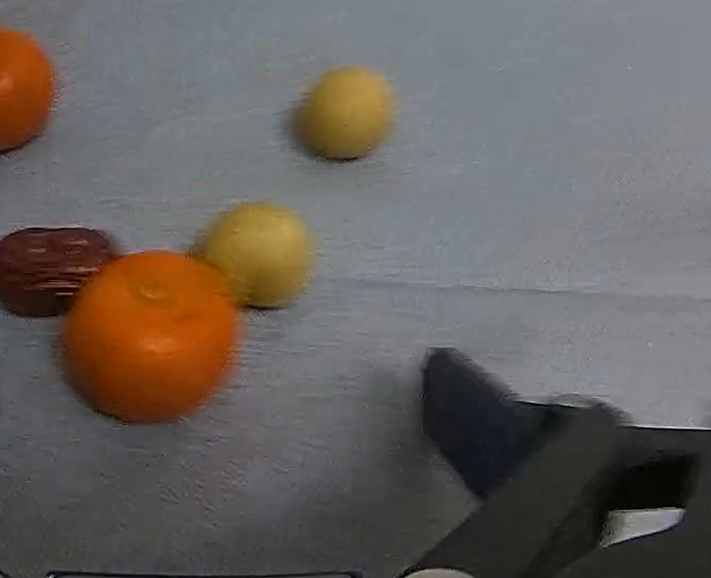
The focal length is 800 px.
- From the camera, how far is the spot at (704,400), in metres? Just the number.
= 0.19
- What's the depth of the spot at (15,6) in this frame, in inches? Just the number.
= 10
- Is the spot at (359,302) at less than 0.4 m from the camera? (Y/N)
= Y.
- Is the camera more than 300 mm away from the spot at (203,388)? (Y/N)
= N.
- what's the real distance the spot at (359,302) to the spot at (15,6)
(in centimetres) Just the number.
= 17
